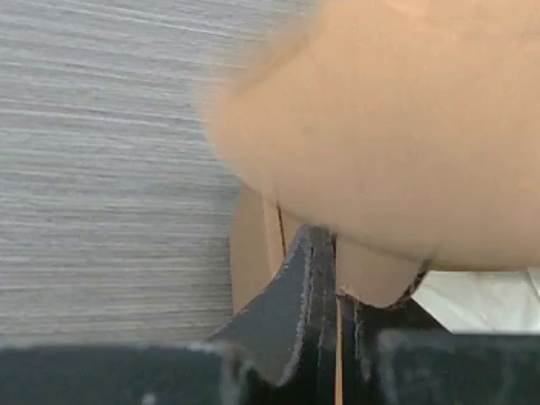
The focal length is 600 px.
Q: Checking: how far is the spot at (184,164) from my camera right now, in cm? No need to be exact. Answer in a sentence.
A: The spot at (184,164) lies at roughly 29 centimetres from the camera.
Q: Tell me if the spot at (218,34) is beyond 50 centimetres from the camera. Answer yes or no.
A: No
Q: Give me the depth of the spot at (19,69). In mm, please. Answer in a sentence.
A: The spot at (19,69) sits 289 millimetres from the camera.
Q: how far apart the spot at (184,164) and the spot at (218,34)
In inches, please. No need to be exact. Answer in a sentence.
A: The actual distance between the spot at (184,164) and the spot at (218,34) is close to 4 inches.
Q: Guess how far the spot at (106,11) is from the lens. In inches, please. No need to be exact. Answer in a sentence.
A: Along the camera's viewing axis, the spot at (106,11) is 13 inches out.
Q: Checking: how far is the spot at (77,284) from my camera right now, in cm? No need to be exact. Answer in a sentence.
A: The distance between the lens and the spot at (77,284) is 24 centimetres.
